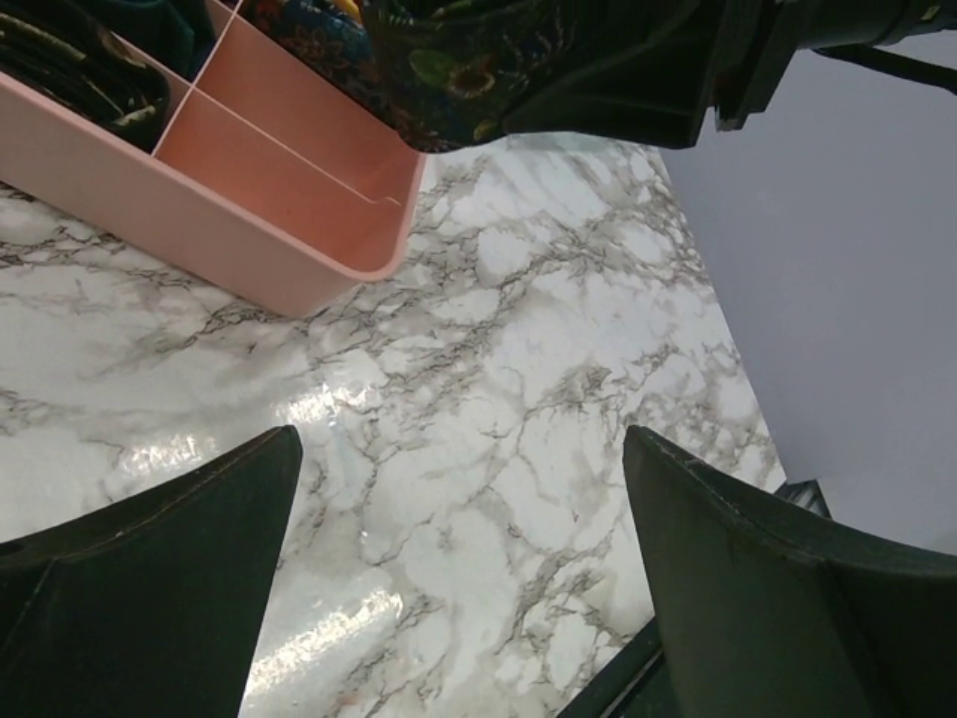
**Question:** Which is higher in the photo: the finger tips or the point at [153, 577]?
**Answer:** The finger tips are higher in the photo.

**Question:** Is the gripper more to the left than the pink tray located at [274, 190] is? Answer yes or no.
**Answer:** no

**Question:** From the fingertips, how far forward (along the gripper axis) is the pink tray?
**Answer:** In the pointing direction, the distance still to close between the jaws and the pink tray is 20.6 centimeters.

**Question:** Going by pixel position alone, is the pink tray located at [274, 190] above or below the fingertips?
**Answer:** In the shot, the pink tray located at [274, 190] is above the fingertips.

